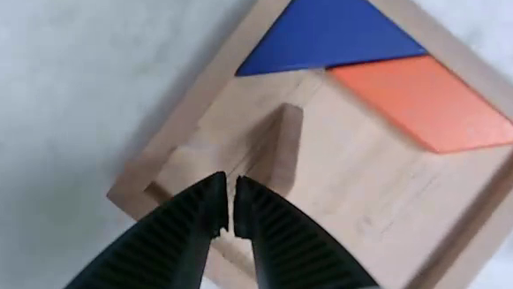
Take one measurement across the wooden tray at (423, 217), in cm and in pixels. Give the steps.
Real size ≈ 13.4 cm
Edge pixels: (212, 60), (477, 271)
Apparent size = √((477 - 212)² + (271 - 60)²) = 339 px
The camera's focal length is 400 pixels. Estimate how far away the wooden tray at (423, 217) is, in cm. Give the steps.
Distance = focal length × real size / apparent size = 400 × 13.4 / 339 = 15.8 cm
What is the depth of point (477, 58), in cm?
15.1
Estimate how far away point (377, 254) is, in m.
0.161
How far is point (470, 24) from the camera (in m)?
0.162
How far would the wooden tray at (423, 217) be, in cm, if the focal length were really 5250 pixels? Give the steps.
Distance = focal length × real size / apparent size = 5250 × 13.4 / 339 = 207.5 cm
